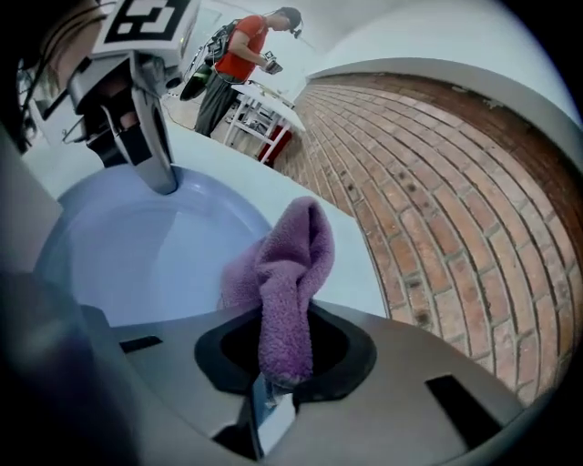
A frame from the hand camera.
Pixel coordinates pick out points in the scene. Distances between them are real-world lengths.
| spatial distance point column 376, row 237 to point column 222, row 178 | 42.6cm |
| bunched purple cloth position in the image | column 290, row 274 |
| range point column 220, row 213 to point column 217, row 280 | 7.3cm |
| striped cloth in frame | no |
